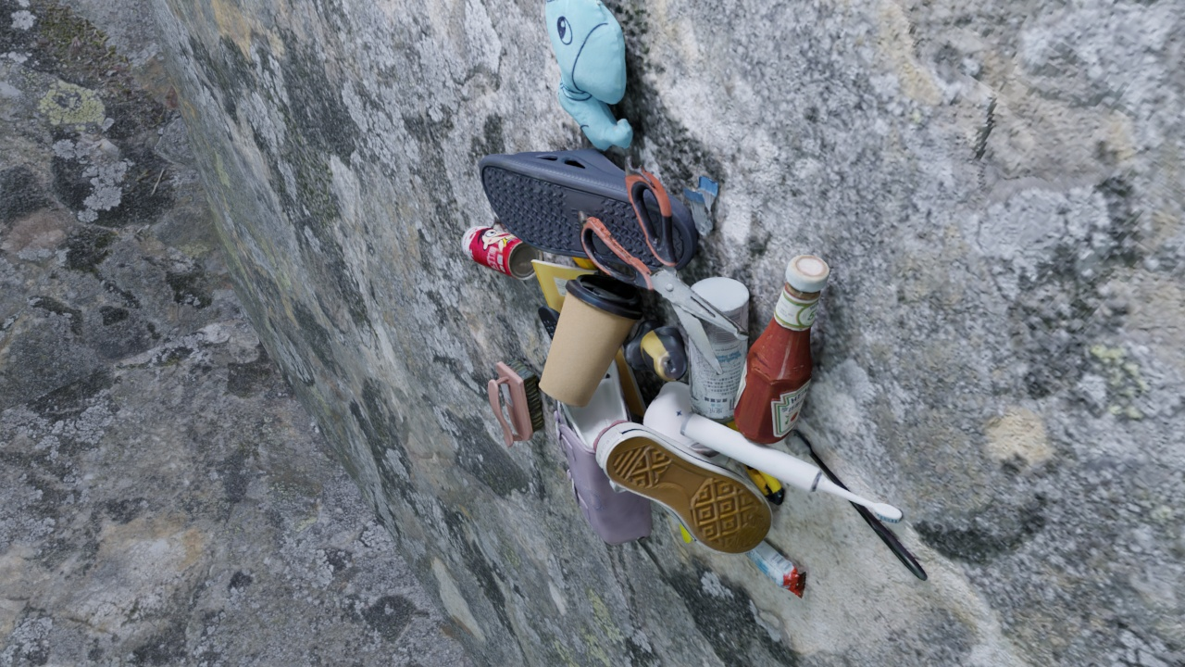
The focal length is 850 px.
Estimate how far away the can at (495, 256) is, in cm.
115.1
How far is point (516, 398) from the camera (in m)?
1.295
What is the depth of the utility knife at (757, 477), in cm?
92.4
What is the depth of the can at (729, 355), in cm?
84.3
